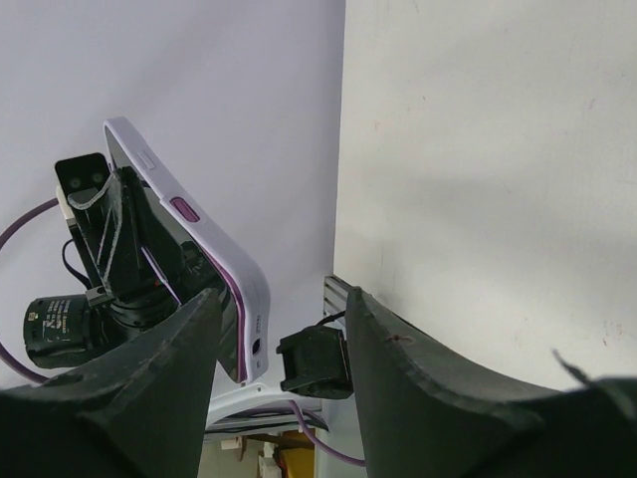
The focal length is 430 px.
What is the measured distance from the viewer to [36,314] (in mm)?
336

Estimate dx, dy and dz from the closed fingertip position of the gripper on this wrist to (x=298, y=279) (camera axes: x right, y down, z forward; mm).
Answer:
(-30, 61, 703)

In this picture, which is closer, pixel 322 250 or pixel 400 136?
pixel 400 136

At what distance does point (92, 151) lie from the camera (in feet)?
2.322

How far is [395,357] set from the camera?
0.281 ft

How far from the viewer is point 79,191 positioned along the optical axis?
32.6cm

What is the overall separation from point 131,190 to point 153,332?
6.56 inches

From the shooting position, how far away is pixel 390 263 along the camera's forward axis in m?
0.595

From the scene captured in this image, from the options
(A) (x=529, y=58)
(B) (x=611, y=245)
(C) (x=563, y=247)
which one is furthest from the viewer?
(A) (x=529, y=58)

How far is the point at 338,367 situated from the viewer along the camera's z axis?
0.523 meters

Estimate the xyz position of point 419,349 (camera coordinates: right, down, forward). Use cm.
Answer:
(2.1, 2.3, 9.1)

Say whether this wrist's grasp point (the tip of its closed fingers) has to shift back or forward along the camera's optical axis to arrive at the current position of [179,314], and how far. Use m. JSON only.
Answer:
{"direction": "back", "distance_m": 0.038}

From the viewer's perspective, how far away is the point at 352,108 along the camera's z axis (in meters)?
0.736

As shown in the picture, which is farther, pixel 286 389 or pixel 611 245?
pixel 286 389

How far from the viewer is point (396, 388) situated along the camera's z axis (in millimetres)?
82

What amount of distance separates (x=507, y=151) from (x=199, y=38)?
572mm

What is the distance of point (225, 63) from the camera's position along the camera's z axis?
29.34 inches

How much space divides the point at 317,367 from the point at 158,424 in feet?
1.519

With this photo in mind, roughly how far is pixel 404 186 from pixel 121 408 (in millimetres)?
529

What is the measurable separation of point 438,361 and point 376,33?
25.74 inches

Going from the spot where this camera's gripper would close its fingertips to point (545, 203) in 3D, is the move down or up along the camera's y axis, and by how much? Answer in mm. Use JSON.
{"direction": "up", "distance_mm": 46}

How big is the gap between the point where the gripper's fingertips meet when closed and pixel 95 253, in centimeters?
20.4

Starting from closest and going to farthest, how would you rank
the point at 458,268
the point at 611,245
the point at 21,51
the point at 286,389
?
the point at 611,245
the point at 458,268
the point at 286,389
the point at 21,51

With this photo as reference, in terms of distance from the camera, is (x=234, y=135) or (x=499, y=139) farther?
(x=234, y=135)

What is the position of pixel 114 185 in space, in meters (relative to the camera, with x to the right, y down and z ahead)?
(-0.119, -0.031, 0.242)

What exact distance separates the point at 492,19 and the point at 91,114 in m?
0.618

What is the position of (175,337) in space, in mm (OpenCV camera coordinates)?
(-32, 22, 94)
